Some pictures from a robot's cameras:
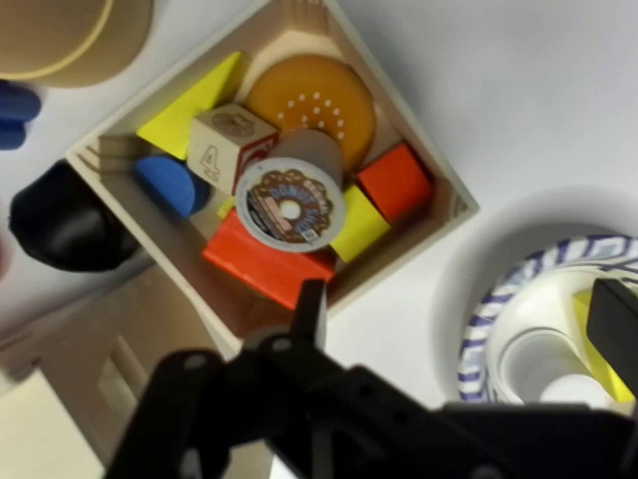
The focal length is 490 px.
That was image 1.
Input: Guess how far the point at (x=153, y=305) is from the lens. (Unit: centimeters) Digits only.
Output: 26.4
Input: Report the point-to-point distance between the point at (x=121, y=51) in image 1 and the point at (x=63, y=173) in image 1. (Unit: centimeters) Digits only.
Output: 6.9
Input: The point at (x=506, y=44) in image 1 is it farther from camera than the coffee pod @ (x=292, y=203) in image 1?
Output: yes
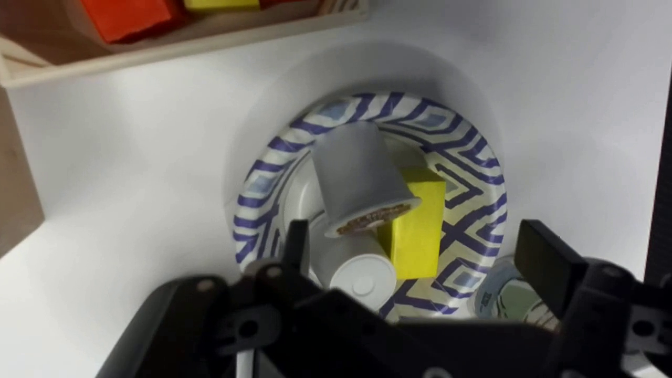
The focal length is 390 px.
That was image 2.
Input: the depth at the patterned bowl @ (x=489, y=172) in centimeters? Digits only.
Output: 20.3
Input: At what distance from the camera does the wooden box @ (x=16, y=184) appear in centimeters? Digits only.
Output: 18.8
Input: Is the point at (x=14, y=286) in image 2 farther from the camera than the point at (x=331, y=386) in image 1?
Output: yes
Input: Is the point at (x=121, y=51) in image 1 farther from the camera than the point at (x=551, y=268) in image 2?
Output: yes
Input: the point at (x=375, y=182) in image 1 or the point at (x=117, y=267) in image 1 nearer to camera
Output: point at (x=375, y=182) in image 1
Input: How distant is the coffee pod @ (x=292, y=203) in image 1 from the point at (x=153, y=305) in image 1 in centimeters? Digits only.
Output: 10.6
